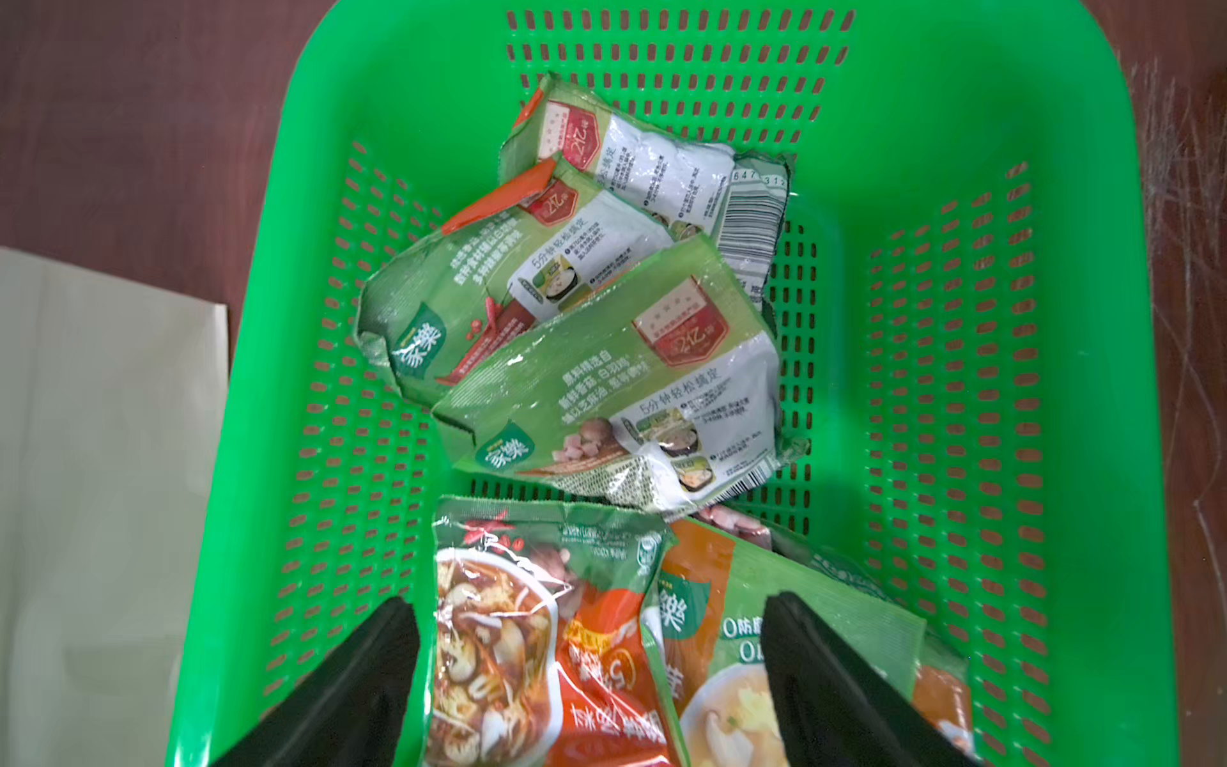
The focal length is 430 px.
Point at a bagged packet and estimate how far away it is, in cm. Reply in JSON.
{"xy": [713, 190], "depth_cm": 19.8}
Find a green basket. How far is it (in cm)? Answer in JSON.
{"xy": [960, 296], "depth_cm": 15.7}
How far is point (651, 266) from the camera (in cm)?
13.3
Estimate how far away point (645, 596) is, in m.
0.18
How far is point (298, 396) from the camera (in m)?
0.14
